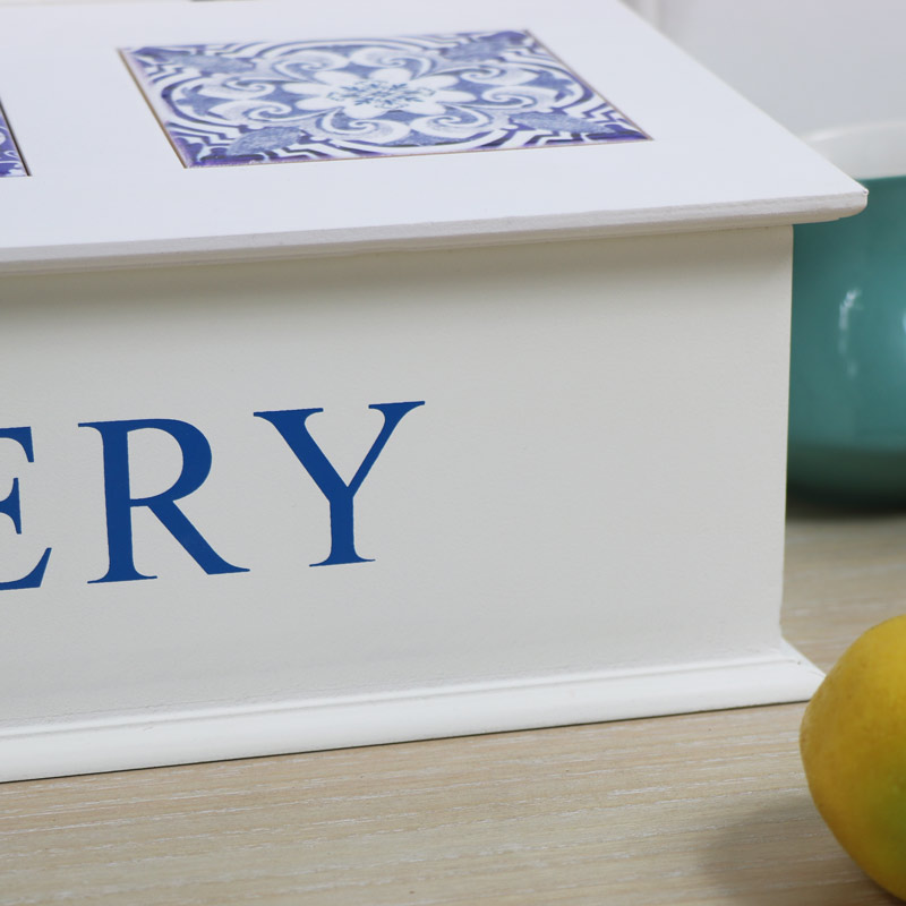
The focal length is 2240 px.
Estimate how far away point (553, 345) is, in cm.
43.5
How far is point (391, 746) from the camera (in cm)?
44.8
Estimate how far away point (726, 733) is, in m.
0.450
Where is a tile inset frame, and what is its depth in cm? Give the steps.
Pixel: (370, 99)
Edges: (148, 99), (647, 135)
Span in the image = √((647 - 148)² + (135 - 99)²) = 500 px
True span ≈ 10.7 cm
Distance from the camera = focal length × true span / span in the image = 2240 × 10.7 / 500 = 47.9 cm
